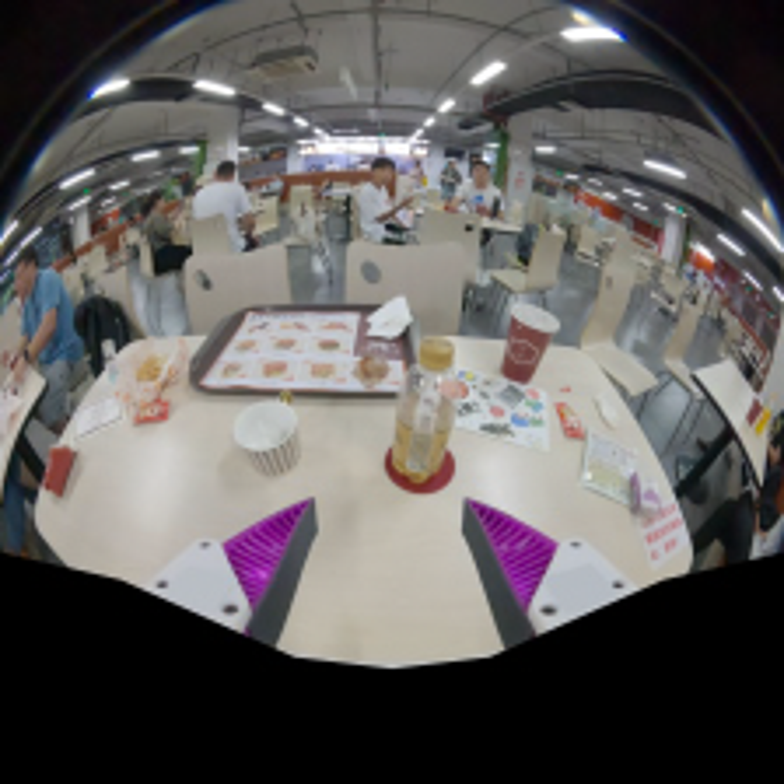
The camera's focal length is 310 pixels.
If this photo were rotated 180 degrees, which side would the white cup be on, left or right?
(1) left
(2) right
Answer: (2) right
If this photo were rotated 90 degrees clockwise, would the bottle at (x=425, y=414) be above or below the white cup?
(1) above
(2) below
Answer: (2) below
